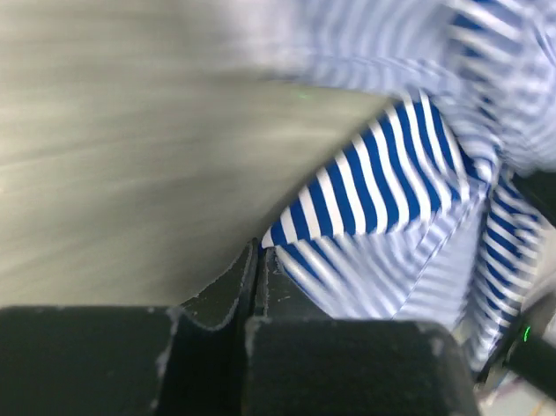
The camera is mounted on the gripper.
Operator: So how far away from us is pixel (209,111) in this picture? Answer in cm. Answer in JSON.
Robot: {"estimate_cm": 12.4}
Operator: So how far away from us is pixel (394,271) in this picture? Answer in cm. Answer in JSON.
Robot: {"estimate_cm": 20.7}
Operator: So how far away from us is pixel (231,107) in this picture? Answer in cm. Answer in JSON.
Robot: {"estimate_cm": 12.8}
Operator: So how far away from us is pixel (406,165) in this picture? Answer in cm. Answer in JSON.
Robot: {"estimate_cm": 18.5}
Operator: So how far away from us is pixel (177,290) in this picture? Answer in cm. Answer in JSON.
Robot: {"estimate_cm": 14.5}
